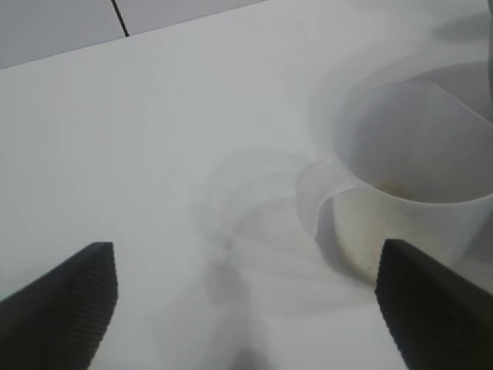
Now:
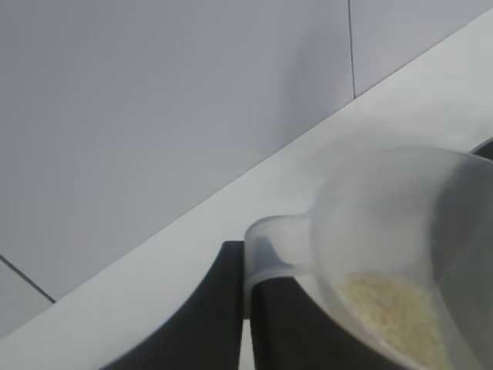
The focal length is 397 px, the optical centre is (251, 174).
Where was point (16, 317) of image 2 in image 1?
[95, 34]
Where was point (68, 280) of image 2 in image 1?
[144, 20]
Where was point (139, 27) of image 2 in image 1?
out of view
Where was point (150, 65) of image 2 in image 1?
out of view
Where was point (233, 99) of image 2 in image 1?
out of view
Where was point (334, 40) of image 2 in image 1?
out of view
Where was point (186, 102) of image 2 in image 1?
out of view
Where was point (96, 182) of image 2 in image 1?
out of view
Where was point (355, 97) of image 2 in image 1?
out of view
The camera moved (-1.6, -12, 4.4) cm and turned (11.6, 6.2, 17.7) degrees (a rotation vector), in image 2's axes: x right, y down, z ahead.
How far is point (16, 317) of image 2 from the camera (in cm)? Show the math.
In image 1: (95, 34)
Lens distortion: small
Without the rotation = (95, 34) rotated by (-11.6, -6.2, -17.7) degrees = (26, 174)
Shift in y = 174 - 317 = -143 px
Pixels from centre = 174 - 174 = 0 px
Depth = (focal length * move down - pixels from centre * move ahead) / shift = (397 * (-12) - 0 * 4.4) / (-143) = (-4764 - 0) / (-143) = -4764 / (-143) = 33.3 cm
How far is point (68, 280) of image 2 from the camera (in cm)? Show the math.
In image 1: (144, 20)
Lens distortion: small
Without the rotation = (144, 20) rotated by (-11.6, -6.2, -17.7) degrees = (73, 147)
Shift in y = 147 - 280 = -133 px
Pixels from centre = 147 - 174 = -27 px
Depth = (focal length * move down - pixels from centre * move ahead) / shift = (397 * (-12) - (-27) * 4.4) / (-133) = (-4764 - (-118.8)) / (-133) = -4645.2 / (-133) = 34.9 cm
